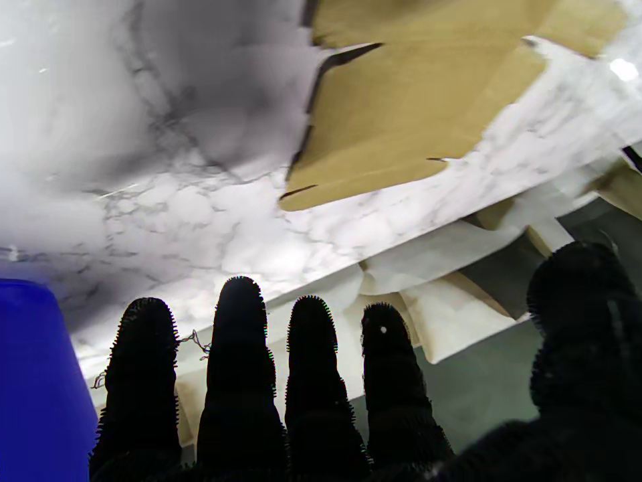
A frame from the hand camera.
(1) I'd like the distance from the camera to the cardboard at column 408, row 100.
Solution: 20.9 cm.
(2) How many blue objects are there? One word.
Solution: One
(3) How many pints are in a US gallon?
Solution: 8 pints
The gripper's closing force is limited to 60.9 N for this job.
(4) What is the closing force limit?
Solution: 60.9 N
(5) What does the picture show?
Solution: A black gripper hand with several fingers is held over a white marbled surface with a flattened piece of brown cardboard on it, beside a blue object and some pale pieces below.
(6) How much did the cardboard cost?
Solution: I can't tell its price from a photo.
